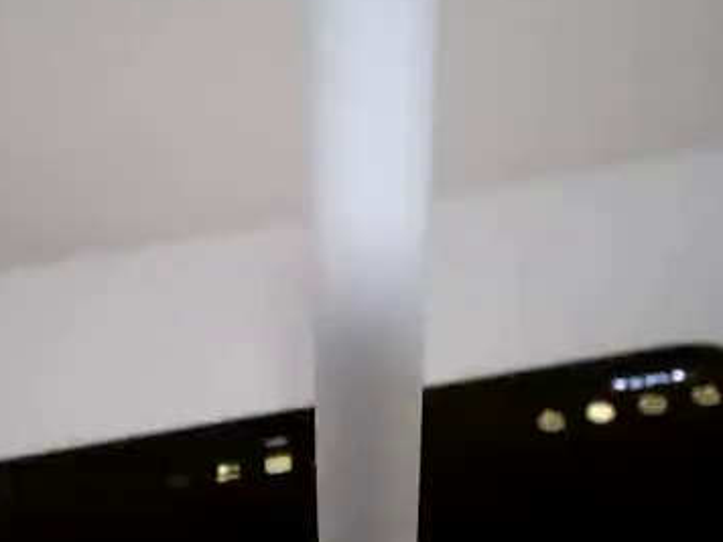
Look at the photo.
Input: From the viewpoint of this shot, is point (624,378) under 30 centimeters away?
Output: yes
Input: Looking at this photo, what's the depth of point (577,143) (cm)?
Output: about 33.0 centimeters
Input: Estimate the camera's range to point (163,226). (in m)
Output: about 0.330 meters
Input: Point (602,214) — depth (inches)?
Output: about 11.6 inches
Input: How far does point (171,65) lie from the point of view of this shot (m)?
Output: about 0.303 meters
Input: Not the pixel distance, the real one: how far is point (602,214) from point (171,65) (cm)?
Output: about 18.1 centimeters
